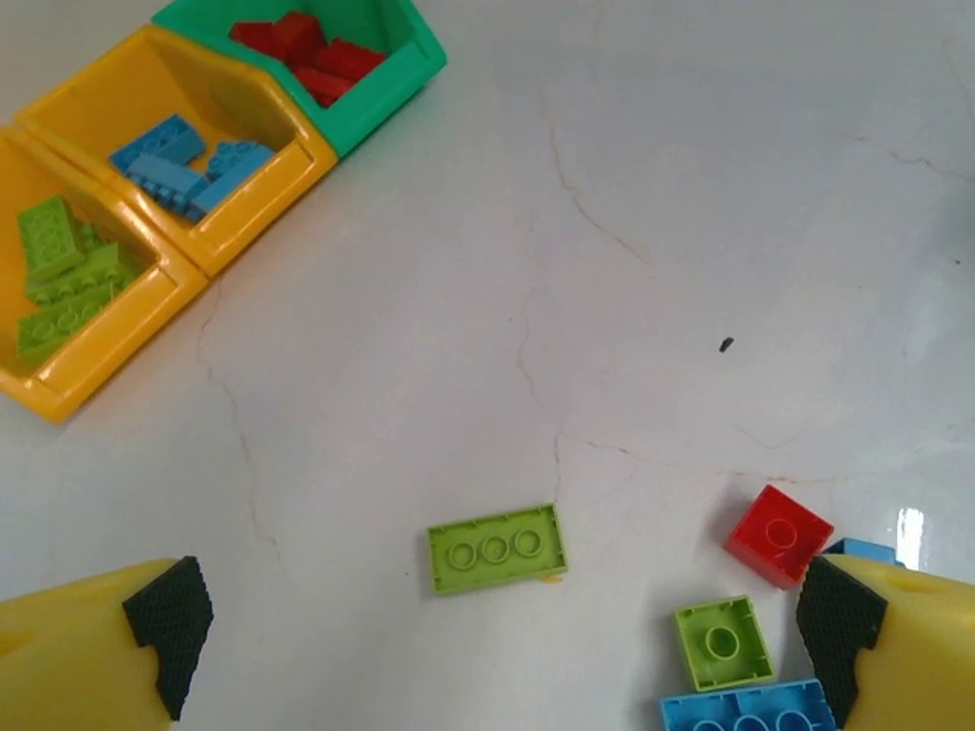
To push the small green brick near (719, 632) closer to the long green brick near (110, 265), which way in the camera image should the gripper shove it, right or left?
Left
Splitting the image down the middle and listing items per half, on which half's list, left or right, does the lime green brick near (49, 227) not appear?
Right
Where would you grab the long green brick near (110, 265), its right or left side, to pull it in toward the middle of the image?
Right
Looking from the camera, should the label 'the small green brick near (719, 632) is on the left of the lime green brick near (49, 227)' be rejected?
Yes
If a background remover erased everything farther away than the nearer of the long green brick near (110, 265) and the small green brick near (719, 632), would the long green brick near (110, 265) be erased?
Yes
